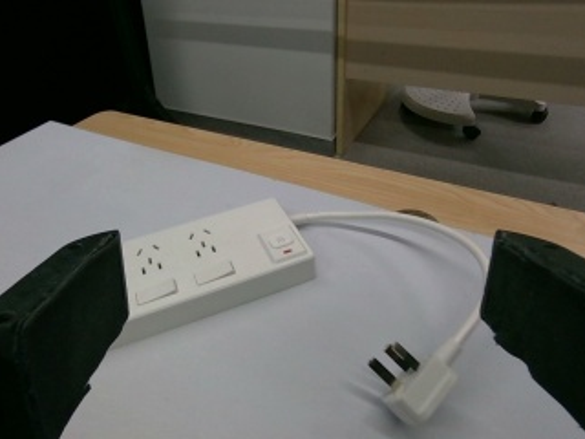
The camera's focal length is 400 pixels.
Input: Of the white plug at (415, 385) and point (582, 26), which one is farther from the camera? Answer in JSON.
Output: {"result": "point (582, 26)"}
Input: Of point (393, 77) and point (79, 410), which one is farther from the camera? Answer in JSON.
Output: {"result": "point (393, 77)"}
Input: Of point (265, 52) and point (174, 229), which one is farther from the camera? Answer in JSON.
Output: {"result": "point (265, 52)"}
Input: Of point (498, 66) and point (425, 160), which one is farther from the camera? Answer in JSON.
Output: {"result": "point (425, 160)"}
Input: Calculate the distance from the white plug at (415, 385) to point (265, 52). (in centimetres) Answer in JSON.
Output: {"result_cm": 145.9}
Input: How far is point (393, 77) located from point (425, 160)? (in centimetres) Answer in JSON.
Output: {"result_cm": 35.0}
